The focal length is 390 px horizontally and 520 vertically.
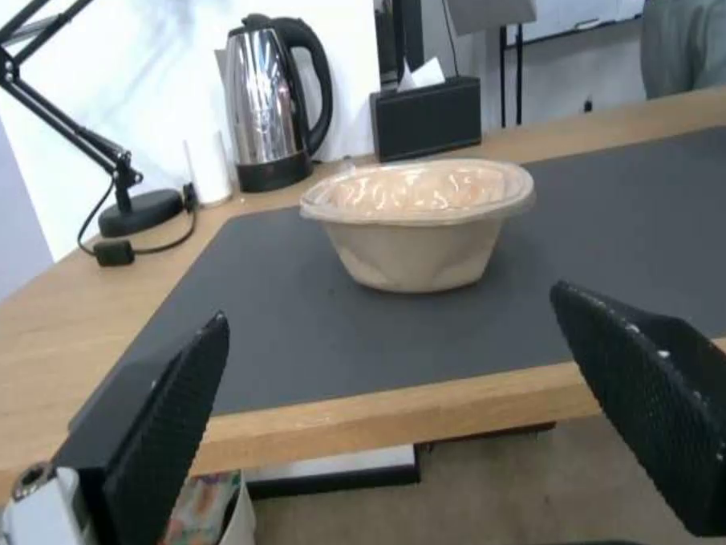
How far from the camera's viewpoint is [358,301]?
1.107 ft

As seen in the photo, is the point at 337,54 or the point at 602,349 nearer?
the point at 602,349

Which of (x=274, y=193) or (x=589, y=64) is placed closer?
(x=274, y=193)

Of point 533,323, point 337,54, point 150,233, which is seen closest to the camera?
point 533,323

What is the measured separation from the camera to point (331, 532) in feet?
3.777

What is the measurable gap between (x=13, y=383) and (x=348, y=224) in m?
0.299

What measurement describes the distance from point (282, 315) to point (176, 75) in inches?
26.73

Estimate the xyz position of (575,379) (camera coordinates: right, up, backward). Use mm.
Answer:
(119, -45, -220)

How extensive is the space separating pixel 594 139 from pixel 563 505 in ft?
2.749

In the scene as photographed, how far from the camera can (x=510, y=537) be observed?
3.525ft

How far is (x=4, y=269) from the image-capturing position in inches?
32.51

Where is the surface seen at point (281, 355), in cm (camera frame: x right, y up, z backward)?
(-6.1, -4.6, -28.9)

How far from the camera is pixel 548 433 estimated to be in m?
1.315

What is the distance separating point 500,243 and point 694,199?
214 millimetres

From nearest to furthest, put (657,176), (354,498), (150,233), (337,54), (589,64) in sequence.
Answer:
(657,176)
(150,233)
(337,54)
(354,498)
(589,64)

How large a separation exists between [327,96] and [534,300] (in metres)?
0.580

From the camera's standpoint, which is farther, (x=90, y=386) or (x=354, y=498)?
(x=354, y=498)

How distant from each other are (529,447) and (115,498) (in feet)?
4.664

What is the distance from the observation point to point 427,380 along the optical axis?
240mm

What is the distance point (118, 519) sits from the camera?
0.067 m

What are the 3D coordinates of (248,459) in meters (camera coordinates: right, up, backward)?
(-0.065, -0.079, -0.218)

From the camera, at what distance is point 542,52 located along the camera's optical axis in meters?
2.514

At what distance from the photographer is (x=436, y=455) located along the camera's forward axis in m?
1.318
